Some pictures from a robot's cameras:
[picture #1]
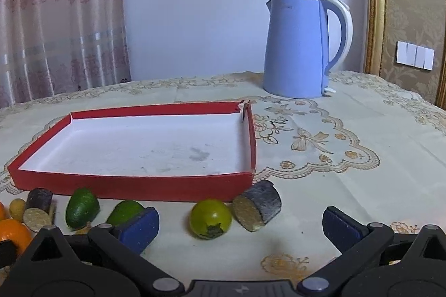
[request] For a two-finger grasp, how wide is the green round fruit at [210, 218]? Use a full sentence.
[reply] To fit around the green round fruit at [210, 218], the fingers should spread 3.6 cm.
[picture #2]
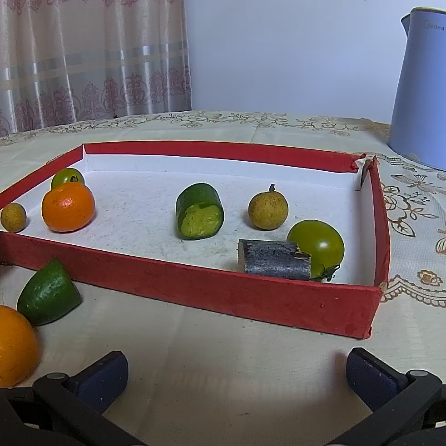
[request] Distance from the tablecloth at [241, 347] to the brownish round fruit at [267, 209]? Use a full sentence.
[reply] The actual distance between the brownish round fruit at [267, 209] and the tablecloth at [241, 347] is close to 10.9 cm.
